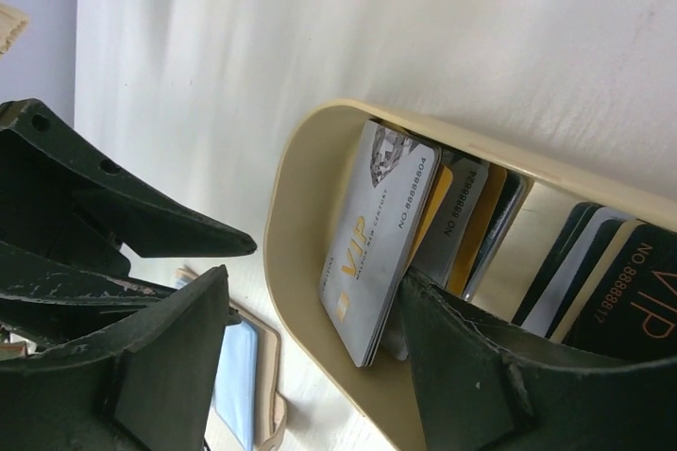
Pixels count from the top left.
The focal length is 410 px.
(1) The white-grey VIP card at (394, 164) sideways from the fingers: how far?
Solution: Right: 3 cm
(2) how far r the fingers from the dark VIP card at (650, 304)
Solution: ~10 cm
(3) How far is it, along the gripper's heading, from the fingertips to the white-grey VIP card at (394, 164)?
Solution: ~3 cm
